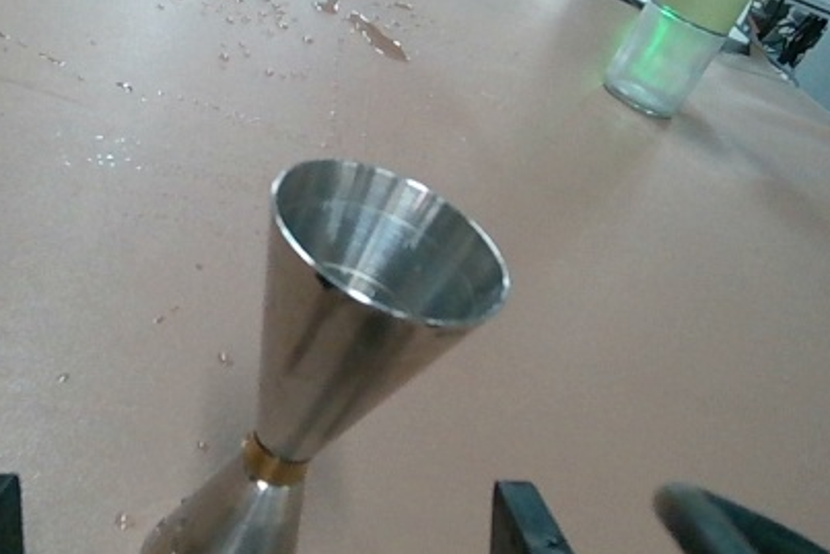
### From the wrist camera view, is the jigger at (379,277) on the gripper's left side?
no

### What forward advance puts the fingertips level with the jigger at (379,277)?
approximately 11 mm

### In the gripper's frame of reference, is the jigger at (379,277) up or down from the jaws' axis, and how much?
up by 49 mm

